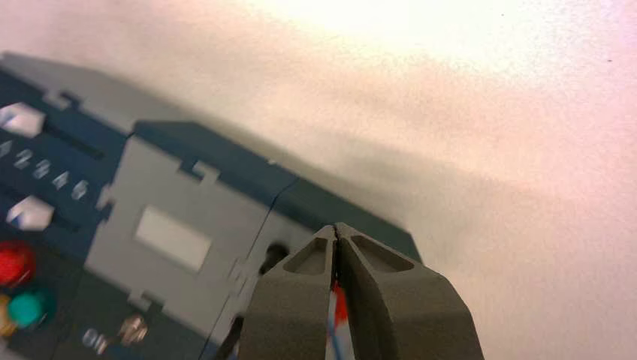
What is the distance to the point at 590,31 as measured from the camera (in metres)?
0.229

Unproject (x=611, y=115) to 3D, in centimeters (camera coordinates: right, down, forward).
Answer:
(21.8, -4.9, 23.4)

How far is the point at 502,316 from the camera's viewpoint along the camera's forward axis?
0.263 meters

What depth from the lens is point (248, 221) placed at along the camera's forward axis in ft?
0.635

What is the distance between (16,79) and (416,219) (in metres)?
0.296

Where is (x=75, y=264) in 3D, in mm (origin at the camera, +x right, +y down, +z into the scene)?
(-164, 57, 216)

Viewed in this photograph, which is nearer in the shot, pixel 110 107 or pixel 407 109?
pixel 110 107

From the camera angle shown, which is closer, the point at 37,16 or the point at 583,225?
the point at 583,225

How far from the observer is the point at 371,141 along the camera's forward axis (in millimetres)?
260

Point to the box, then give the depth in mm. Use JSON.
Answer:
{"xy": [172, 203], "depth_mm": 200}

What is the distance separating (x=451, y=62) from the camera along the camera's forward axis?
245 mm

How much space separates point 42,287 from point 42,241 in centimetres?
3.4

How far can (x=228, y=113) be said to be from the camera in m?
0.275

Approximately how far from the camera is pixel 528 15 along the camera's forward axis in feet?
0.765

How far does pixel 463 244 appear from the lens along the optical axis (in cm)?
26.0

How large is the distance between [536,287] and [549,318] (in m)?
0.029

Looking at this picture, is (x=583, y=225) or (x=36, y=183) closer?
(x=36, y=183)

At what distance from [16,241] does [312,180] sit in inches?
8.50
